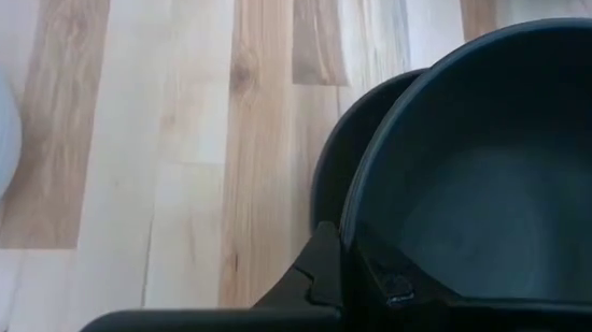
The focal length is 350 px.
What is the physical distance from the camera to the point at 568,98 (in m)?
0.133

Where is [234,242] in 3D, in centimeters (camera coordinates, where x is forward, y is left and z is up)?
(22.0, 3.9, -4.8)

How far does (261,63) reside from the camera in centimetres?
25.0

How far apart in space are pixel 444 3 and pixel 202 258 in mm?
260

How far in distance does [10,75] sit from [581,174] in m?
0.330

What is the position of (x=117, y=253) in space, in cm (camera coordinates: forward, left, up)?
(21.4, 10.9, -5.4)

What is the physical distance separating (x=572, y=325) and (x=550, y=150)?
0.450 ft

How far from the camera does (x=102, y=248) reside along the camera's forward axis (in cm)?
21.4

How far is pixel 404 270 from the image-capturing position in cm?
7.2

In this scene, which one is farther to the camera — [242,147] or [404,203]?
[242,147]

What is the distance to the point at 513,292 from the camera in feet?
0.458

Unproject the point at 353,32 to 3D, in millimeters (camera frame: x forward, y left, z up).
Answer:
(261, -43, 99)

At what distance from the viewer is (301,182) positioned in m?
0.233

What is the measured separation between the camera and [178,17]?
0.830ft

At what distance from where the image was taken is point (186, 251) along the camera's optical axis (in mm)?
217

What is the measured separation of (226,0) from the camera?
0.850 ft

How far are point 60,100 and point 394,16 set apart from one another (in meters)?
0.244

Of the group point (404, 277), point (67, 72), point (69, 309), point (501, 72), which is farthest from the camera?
point (67, 72)

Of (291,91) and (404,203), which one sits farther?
(291,91)

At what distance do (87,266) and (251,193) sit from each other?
10.8 cm

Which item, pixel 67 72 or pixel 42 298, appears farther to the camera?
pixel 67 72

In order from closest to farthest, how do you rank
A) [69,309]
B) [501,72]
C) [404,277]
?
[404,277] < [501,72] < [69,309]

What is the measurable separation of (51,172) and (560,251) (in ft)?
0.916
